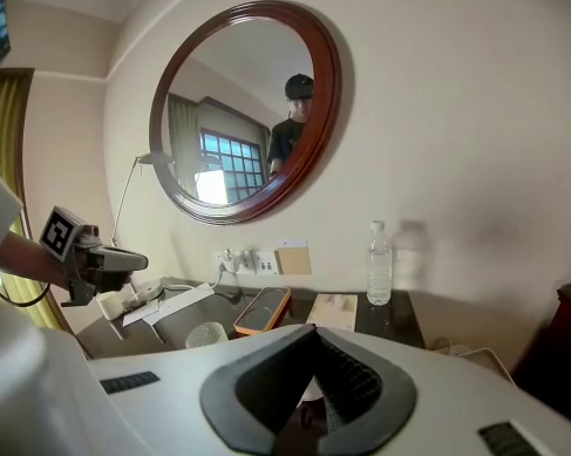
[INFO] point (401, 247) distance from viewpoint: 40.4 cm
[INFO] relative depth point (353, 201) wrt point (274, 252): -13.3 cm
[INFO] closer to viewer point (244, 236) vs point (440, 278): Point (440, 278)
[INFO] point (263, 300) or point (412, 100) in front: Point (412, 100)
